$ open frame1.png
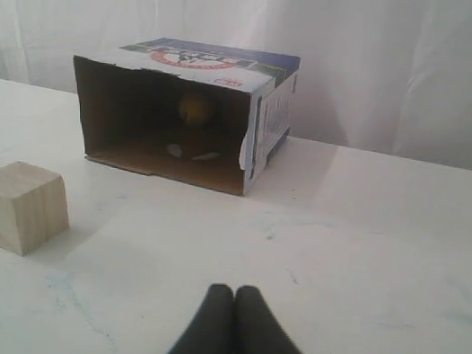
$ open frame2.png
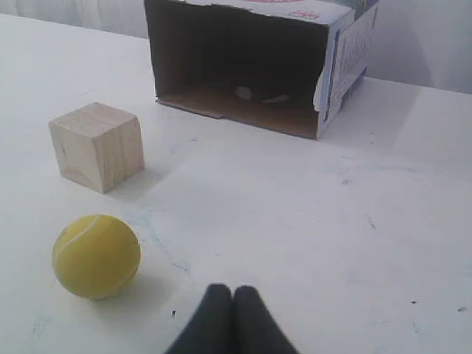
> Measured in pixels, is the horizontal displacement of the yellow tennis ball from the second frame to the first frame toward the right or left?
Right.
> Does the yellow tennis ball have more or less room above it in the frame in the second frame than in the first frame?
More.
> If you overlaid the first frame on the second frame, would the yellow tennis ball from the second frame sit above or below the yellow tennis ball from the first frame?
Below.
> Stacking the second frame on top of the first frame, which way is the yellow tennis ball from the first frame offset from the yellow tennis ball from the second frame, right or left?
Right.
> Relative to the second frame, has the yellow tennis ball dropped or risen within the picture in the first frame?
Risen.
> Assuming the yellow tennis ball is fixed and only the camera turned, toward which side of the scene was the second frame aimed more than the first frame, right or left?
Right.
